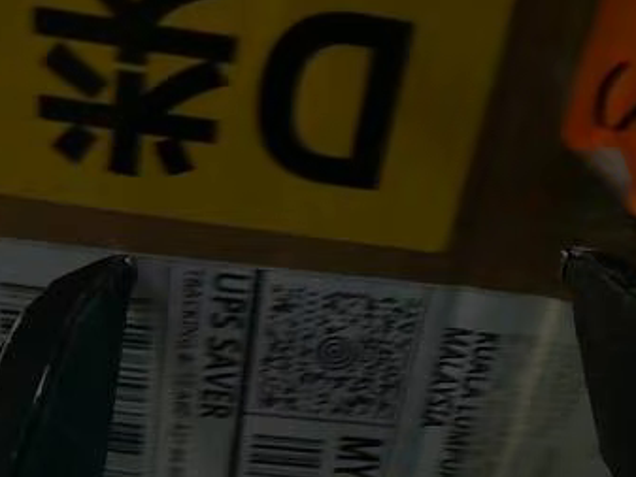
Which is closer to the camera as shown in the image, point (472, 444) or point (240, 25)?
point (240, 25)

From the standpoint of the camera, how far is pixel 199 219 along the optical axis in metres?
0.107

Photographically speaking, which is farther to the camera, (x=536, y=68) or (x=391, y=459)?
(x=391, y=459)

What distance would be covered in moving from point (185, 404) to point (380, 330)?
3.5 cm

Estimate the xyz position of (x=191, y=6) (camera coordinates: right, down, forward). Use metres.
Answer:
(-0.016, -0.029, 0.095)

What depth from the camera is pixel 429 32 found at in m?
0.094

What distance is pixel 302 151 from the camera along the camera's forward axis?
0.335 ft

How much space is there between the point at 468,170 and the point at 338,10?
0.029 metres

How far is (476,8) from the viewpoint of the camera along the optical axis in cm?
9.4

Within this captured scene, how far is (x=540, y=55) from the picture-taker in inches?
3.81

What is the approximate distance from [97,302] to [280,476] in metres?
0.060

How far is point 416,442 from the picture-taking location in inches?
5.29

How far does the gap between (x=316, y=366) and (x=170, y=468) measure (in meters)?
0.032

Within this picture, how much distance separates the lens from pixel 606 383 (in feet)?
0.316

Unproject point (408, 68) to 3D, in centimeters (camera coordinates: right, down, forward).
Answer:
(1.1, -2.1, 9.6)

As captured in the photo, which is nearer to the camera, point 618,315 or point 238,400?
point 618,315

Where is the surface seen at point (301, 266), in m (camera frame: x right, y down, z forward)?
(-0.002, 0.004, 0.113)

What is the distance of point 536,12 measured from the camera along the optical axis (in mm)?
96

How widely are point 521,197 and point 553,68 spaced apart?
0.062 ft

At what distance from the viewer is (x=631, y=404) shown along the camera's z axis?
0.090 metres
